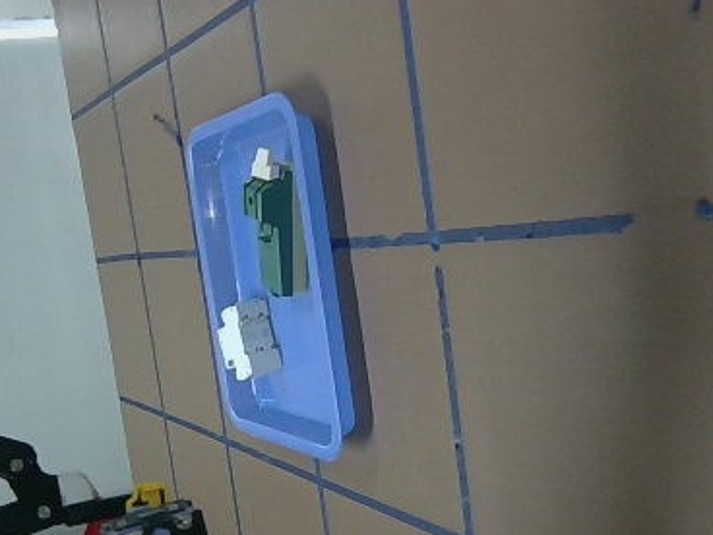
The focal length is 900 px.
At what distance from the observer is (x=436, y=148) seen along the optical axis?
65.4cm

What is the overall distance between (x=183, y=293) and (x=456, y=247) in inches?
22.49

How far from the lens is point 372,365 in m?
0.772

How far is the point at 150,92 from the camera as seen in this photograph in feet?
3.719

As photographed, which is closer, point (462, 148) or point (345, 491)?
point (462, 148)

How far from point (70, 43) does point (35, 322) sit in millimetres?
896

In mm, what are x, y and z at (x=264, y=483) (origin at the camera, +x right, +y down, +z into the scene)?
(-104, 246, 1009)

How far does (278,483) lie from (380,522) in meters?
0.208

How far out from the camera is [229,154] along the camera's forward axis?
0.954 meters

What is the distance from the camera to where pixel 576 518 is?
0.587 m

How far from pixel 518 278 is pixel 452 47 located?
0.530 feet

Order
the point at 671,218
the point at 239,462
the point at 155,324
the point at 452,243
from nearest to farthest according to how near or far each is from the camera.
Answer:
the point at 671,218, the point at 452,243, the point at 239,462, the point at 155,324

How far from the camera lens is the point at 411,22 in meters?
0.660

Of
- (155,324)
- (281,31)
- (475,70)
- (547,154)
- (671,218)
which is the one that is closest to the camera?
(671,218)

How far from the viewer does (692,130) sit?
0.477 metres

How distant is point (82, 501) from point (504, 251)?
369 mm

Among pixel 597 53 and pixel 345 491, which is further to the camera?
pixel 345 491

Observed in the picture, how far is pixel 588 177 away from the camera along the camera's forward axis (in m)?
0.540

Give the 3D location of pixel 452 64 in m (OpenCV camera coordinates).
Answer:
(0.064, -0.136, 0.627)

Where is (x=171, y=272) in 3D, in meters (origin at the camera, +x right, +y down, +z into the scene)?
(-0.241, 0.006, 1.163)

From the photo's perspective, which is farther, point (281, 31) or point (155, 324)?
point (155, 324)

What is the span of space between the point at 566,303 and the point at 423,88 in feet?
0.631

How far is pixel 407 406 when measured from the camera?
73.4 centimetres
